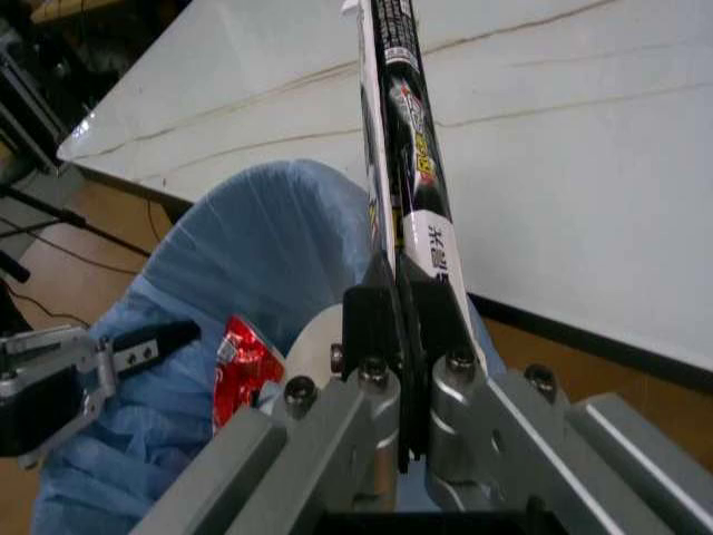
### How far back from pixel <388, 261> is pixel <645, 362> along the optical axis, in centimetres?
4.6cm

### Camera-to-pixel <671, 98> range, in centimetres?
23.3cm

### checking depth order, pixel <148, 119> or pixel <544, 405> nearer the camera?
Pixel <544, 405>

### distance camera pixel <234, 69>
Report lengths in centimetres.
51.0cm

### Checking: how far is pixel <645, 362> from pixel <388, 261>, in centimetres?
14.8cm

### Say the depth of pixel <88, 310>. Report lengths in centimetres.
168.1cm

